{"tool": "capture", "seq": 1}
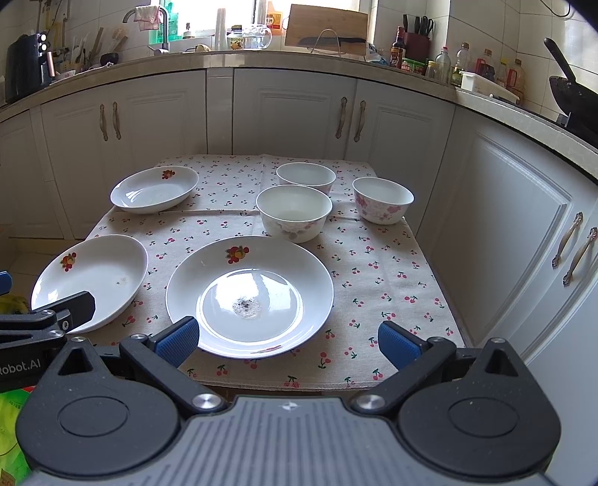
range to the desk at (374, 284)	35.2cm
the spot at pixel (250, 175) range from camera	59.6cm
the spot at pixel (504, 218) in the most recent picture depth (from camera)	58.7cm
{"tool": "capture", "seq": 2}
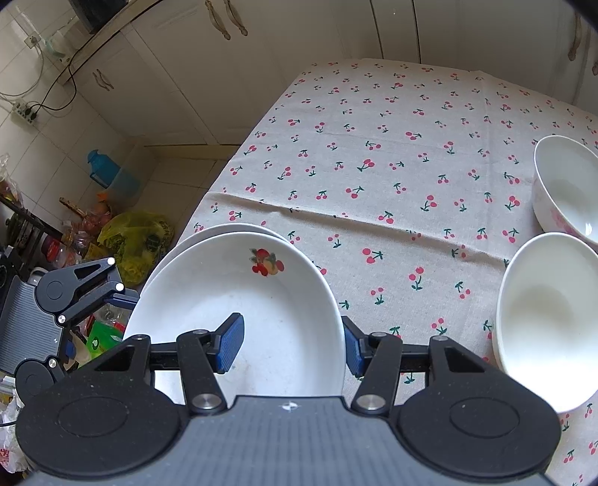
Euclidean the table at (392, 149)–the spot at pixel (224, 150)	105.0cm
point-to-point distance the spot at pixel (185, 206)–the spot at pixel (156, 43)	73.3cm
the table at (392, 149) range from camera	25.8cm
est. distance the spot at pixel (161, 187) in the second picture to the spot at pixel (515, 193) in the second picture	148.8cm
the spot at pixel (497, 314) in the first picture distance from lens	60.2cm
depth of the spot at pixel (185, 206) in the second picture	119.8cm
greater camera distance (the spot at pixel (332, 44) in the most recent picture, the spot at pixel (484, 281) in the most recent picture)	The spot at pixel (332, 44) in the most recent picture
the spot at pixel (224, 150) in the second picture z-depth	116.0cm
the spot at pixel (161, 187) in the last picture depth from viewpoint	134.1cm
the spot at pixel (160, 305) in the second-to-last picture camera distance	30.2cm
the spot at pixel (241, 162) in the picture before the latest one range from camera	65.7cm
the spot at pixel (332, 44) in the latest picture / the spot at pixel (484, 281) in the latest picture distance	61.3cm
